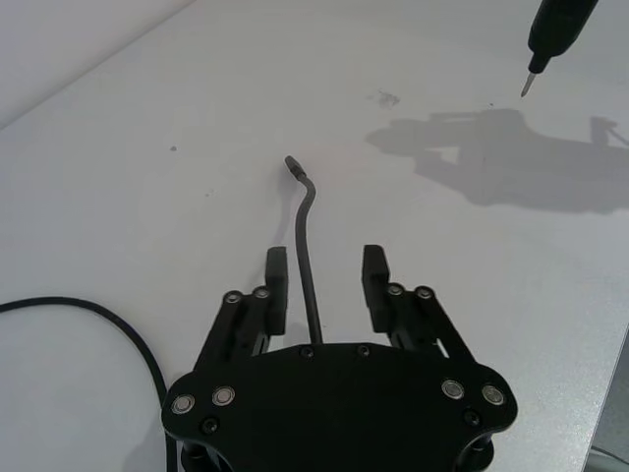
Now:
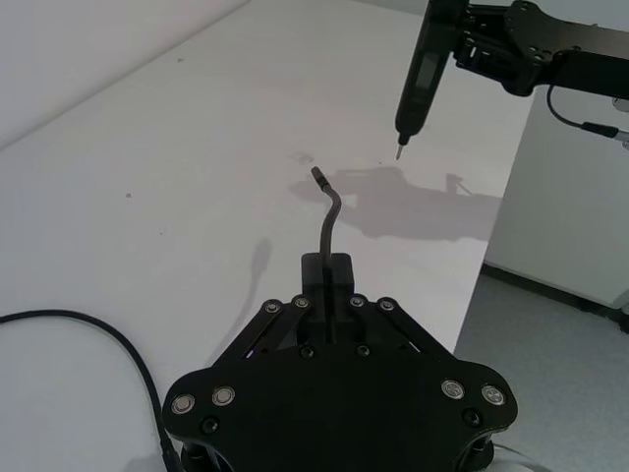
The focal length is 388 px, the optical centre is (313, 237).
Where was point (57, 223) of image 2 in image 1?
[91, 179]
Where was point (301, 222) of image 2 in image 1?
[380, 182]
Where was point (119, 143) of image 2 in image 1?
[169, 86]
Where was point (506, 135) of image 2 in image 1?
out of view
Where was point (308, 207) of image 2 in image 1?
[390, 163]
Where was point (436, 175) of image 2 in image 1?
[574, 121]
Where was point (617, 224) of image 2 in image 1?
out of view
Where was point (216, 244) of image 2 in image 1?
[270, 208]
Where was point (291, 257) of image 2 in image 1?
[364, 228]
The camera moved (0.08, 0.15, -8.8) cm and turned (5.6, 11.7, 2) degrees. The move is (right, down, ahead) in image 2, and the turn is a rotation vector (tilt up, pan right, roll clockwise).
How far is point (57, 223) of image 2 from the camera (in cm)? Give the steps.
Match in image 1: (91, 179)
Lens distortion: small
Corrected for the turn = (91, 179) rotated by (-5.6, -11.7, -2) degrees = (-29, 222)
Disparity in x = -29 - 57 = -86 px
Pixels from centre = -29 - 313 = -342 px
Depth = (focal length · move right - pixels from centre · move ahead) / disparity = (388 · 0.08 - (-342) · (-8.8)) / (-86) = (31.04 - 3009.6) / (-86) = -2978.56 / (-86) = 34.6 cm
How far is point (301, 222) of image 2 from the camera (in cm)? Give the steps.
Match in image 1: (380, 182)
Lens distortion: small
Corrected for the turn = (380, 182) rotated by (-5.6, -11.7, -2) degrees = (299, 220)
Disparity in x = 299 - 301 = -2 px, too small to triangulate
Depth by eye ≈ 39.7 cm
